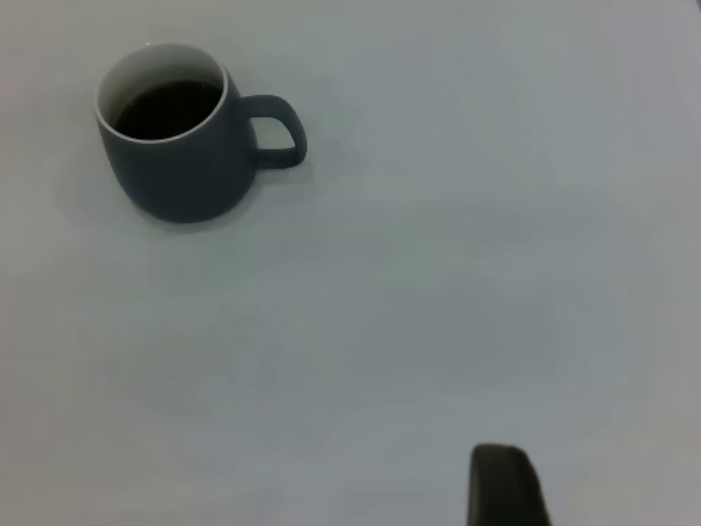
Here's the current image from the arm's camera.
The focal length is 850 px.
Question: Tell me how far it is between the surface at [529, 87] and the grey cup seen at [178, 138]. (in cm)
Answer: Approx. 26.3 cm.

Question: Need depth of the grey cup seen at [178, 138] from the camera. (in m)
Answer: Approx. 0.497 m.

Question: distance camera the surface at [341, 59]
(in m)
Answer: Approx. 0.633 m.

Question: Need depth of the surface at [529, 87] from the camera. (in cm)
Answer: Approx. 61.4 cm.

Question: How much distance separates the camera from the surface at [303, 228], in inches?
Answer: Approx. 22.0 in.

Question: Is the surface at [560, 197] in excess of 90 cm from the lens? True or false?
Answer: False.

